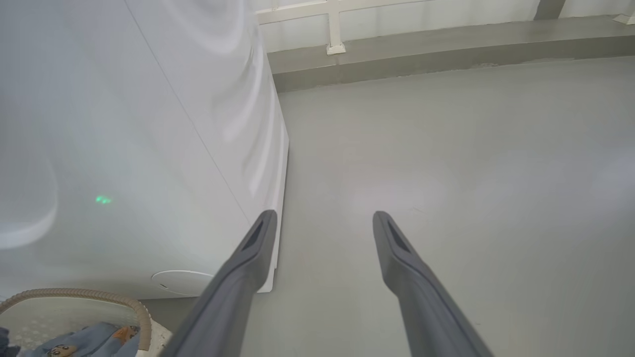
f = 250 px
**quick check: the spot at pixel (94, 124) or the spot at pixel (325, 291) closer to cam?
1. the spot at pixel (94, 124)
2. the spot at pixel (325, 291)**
1.

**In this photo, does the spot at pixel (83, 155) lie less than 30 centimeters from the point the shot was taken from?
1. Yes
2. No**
1.

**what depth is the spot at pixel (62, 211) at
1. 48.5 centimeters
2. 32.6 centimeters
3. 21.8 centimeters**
3.

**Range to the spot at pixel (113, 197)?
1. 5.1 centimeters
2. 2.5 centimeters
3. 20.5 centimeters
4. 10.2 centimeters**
3.

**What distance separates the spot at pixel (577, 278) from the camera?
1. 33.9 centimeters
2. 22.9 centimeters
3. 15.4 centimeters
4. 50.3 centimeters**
1.

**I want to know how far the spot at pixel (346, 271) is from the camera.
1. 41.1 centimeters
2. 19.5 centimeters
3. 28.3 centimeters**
1.

